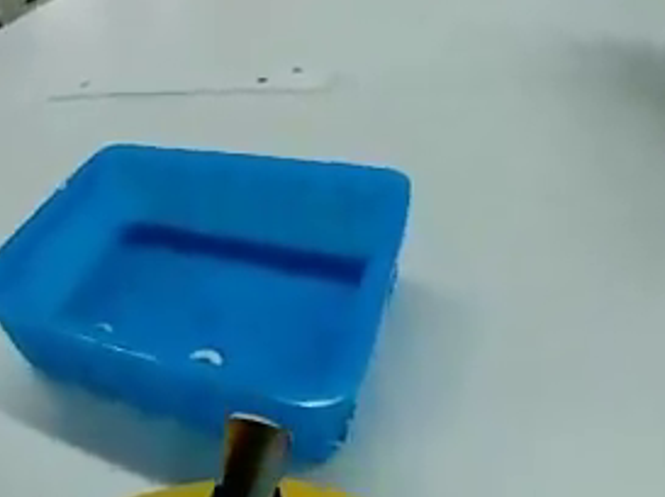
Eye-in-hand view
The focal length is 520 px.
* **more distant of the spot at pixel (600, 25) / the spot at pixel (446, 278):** the spot at pixel (600, 25)
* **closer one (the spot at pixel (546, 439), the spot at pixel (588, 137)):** the spot at pixel (546, 439)
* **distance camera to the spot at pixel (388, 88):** 406 mm
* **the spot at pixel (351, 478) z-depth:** 178 mm
